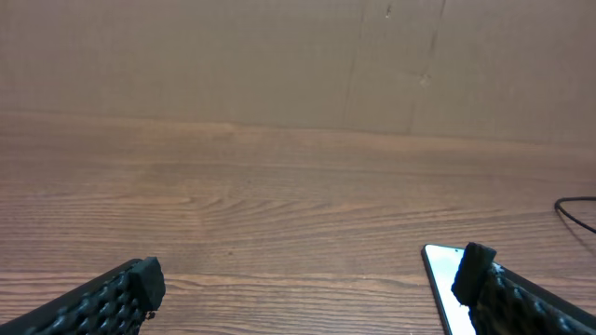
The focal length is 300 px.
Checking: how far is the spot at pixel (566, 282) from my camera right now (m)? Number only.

0.328

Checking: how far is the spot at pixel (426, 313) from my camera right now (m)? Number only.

0.279

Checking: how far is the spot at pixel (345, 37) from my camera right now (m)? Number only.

0.555

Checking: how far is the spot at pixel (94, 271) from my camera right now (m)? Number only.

0.283

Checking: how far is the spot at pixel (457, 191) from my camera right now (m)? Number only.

0.470

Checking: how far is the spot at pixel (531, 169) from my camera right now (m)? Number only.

0.560

